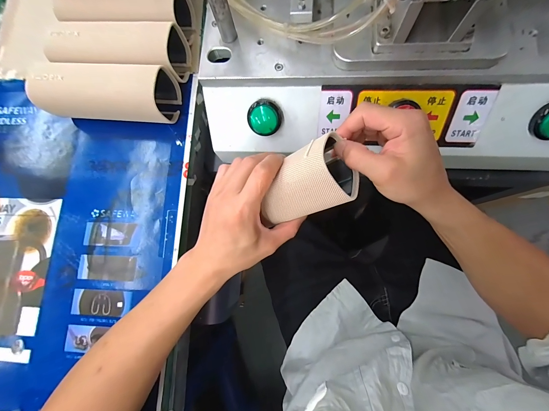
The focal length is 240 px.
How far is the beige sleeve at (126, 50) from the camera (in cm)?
35.3
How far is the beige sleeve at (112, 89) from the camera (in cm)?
34.4
